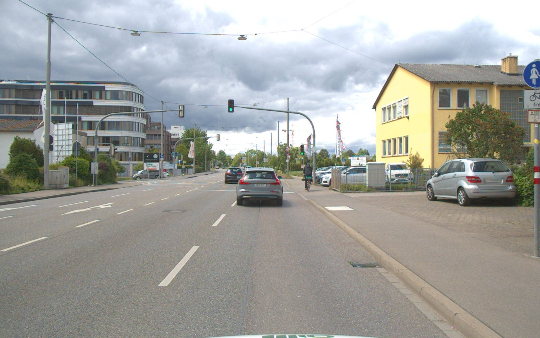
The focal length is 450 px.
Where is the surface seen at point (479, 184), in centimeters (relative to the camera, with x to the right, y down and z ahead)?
(686, 57, 1518)

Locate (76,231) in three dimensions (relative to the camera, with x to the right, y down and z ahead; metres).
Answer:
(-4.70, 1.48, 10.76)

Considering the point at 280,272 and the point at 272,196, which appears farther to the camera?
the point at 272,196

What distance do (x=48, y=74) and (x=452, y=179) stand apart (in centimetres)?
2393

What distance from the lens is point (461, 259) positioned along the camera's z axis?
7.16 metres

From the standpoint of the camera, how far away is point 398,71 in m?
43.4

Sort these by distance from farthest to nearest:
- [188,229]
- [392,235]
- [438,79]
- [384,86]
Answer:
[384,86], [438,79], [188,229], [392,235]

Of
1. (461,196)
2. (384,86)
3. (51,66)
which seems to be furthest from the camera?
(384,86)

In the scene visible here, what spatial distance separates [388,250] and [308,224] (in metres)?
4.97

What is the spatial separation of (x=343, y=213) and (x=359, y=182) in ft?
64.1

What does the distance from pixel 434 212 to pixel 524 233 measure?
4851mm

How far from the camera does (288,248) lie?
29.5ft

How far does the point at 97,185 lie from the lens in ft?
119

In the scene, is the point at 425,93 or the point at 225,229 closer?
the point at 225,229

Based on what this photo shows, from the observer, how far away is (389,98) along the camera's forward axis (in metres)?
46.3

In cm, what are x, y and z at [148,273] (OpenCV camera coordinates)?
(-188, 152, 676)

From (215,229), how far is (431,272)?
21.0 feet

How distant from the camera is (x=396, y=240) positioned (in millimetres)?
9267

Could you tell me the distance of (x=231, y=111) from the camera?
3618 cm

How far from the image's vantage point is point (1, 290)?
5678 mm

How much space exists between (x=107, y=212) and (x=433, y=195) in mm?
12390

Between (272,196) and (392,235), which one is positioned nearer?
(392,235)

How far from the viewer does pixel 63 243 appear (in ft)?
30.0
